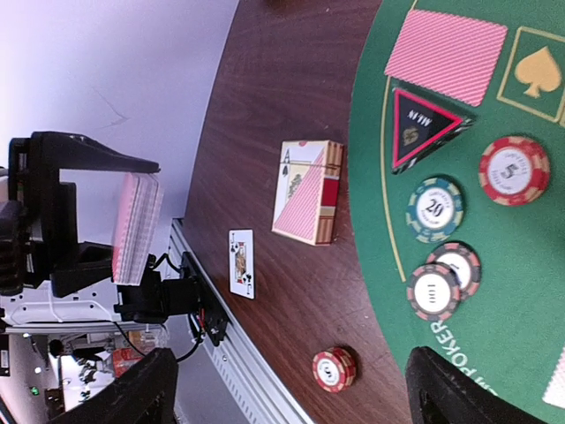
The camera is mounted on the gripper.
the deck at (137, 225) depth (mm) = 148
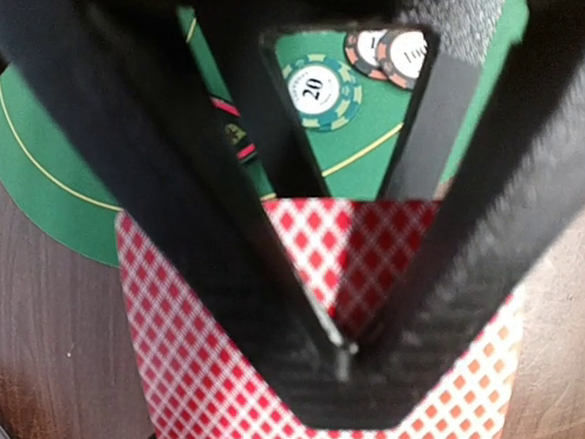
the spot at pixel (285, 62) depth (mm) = 207
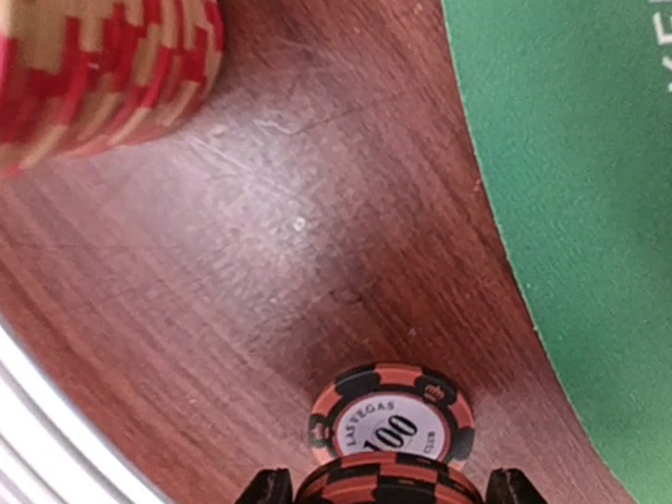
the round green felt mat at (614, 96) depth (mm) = 85
